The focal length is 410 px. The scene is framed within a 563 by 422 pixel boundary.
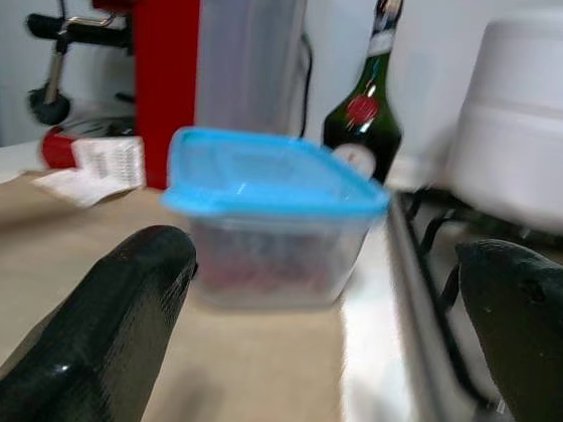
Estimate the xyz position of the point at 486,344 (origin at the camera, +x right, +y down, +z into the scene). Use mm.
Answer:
(45, 29, 87)

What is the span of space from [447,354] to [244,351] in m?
0.110

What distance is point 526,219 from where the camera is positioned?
35.8 centimetres

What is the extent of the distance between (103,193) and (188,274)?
34.5 centimetres

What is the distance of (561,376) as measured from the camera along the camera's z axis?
6.3cm

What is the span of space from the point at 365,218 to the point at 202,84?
0.787 ft

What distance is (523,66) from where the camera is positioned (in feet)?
1.116

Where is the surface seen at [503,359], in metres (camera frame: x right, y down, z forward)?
(0.045, 0.030, 0.080)

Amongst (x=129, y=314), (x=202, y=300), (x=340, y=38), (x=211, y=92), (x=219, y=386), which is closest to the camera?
(x=129, y=314)

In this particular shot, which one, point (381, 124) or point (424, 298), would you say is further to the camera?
point (381, 124)

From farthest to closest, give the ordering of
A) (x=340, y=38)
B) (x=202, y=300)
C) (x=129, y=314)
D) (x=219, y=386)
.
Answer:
(x=340, y=38) > (x=202, y=300) > (x=219, y=386) > (x=129, y=314)

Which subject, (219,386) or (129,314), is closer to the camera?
(129,314)

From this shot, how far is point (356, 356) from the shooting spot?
231 millimetres

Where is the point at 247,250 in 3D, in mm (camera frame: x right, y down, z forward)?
(-18, 22, 227)

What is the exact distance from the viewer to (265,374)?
0.664 ft

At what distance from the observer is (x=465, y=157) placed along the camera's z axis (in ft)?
1.309

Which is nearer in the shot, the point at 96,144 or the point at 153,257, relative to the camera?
the point at 153,257

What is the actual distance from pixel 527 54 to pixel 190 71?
29.7 cm

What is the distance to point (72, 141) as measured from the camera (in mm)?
432

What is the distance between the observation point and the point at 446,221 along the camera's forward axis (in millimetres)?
366

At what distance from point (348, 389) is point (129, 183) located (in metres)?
0.315

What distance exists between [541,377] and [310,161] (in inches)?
11.16

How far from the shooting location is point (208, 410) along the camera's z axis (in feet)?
0.584
